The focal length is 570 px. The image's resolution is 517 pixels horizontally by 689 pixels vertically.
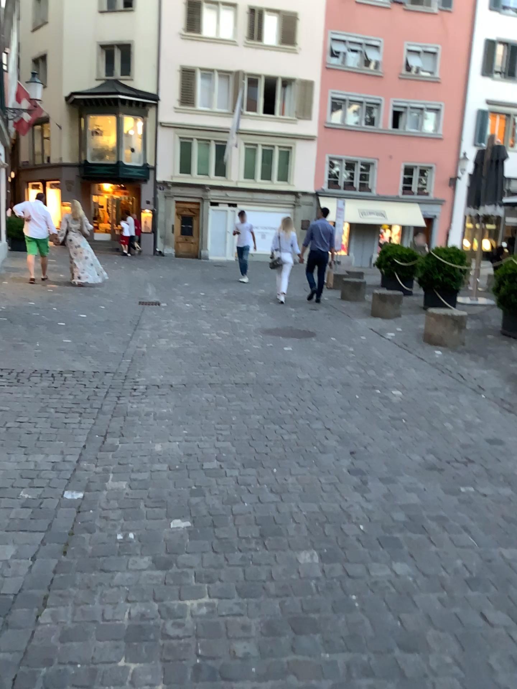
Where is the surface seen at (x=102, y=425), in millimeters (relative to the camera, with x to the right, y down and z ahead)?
(-1022, 582, 3758)

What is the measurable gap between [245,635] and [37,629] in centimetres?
68

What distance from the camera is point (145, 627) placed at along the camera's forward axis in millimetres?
1890

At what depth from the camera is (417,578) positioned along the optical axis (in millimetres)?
2227

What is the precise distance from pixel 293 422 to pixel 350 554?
1647 millimetres

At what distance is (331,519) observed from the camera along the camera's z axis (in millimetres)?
2648

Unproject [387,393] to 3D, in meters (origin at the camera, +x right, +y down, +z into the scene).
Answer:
(1.11, 0.48, 4.86)

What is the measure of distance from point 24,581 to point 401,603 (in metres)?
1.39

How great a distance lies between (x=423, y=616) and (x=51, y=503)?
1719 mm

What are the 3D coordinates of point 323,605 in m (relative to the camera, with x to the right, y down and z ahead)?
(0.23, 0.96, 2.04)

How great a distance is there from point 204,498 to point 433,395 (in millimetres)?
2740

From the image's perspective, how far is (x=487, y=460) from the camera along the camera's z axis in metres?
3.50

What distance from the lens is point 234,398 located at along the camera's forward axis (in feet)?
14.7

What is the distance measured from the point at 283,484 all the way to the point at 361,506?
1.39ft

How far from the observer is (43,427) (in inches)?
143

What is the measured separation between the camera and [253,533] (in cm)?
250

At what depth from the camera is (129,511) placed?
2.66 meters

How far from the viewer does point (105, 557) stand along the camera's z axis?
2.29m
